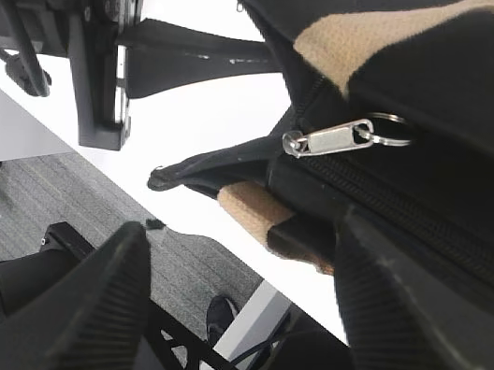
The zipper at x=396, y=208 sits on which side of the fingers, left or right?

right

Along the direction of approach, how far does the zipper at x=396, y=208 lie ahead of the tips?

3.4 cm

